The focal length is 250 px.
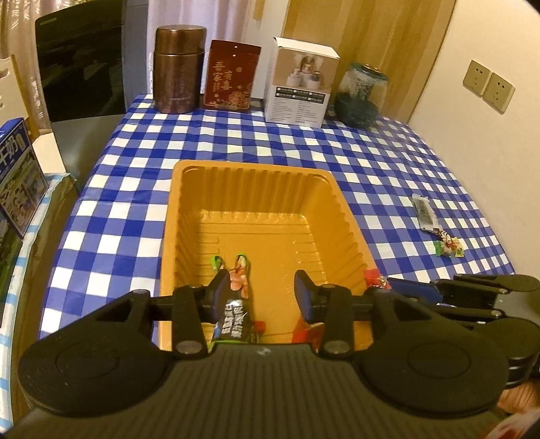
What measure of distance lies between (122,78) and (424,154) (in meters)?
0.90

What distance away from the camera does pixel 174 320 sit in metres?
0.07

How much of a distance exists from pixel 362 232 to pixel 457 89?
59.8 centimetres

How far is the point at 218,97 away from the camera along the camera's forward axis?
51.9 centimetres

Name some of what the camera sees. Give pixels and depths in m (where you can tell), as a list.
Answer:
- glass jar (361, 94)
- red box (233, 79): 0.489 m
- orange plastic tray (256, 188): 0.333 m
- white box (300, 82): 0.479 m
- brown canister (178, 69): 0.438 m
- dark snack packet (423, 212): 0.396 m

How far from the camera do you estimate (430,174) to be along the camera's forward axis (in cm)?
53.7

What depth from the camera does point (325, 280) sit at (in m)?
0.30

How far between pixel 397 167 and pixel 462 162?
26.1 cm

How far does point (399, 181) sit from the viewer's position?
1.583ft

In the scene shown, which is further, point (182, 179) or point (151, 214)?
point (151, 214)

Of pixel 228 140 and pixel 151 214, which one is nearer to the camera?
pixel 151 214

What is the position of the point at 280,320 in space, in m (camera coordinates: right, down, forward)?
(0.020, 0.116, 0.254)

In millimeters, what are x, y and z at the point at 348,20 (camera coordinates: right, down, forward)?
(223, -496, 478)

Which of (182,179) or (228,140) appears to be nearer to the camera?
(182,179)

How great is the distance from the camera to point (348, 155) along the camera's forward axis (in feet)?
1.67

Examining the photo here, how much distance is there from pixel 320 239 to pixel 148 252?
8.66 inches

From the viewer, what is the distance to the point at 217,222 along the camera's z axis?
32.8 cm

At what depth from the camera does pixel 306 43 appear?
46.3 cm
